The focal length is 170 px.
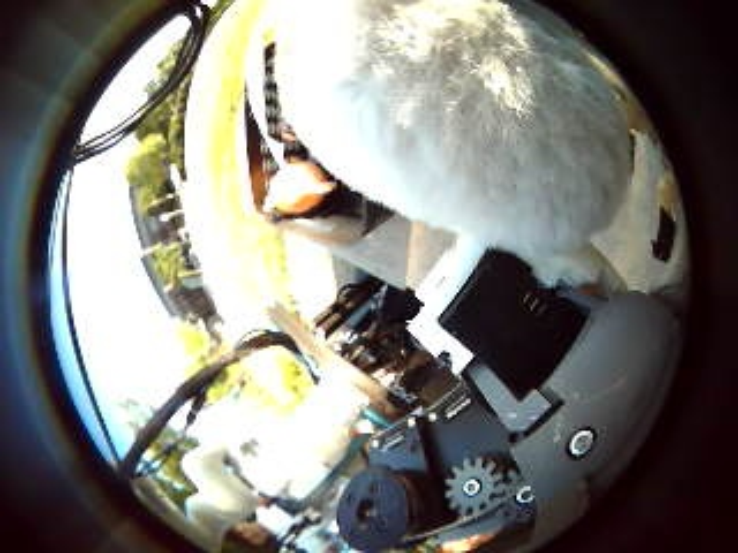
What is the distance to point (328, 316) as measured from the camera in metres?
0.418

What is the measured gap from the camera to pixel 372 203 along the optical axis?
0.183 m

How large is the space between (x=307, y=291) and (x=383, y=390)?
5.376 ft

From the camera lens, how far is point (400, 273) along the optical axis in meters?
0.375

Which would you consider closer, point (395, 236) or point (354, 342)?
point (395, 236)

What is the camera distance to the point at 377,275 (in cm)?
41.8

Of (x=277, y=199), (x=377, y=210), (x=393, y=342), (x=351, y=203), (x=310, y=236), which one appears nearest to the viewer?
(x=377, y=210)

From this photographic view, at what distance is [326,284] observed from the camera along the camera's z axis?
5.080 ft

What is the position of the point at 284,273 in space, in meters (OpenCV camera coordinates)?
(-0.983, 0.013, 1.962)

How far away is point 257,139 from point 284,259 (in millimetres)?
1693

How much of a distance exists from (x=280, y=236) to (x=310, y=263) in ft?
1.587

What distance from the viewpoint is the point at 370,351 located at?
55.1 cm

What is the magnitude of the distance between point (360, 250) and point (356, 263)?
0.047 metres

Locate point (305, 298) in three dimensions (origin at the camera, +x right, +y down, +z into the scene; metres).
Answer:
(-0.711, 0.303, 1.929)

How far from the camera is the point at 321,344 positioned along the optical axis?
1.302 ft

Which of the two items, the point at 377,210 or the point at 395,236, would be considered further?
the point at 395,236

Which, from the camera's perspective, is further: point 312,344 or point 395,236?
point 312,344

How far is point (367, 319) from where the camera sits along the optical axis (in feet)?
2.342

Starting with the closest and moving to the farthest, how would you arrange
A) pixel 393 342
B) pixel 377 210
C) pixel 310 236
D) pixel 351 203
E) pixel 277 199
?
pixel 377 210 → pixel 310 236 → pixel 277 199 → pixel 351 203 → pixel 393 342

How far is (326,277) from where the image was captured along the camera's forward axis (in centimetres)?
149.7

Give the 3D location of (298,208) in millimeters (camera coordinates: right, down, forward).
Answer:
(-130, -120, 306)

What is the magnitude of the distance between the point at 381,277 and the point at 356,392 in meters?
0.265

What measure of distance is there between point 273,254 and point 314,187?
1.921 metres
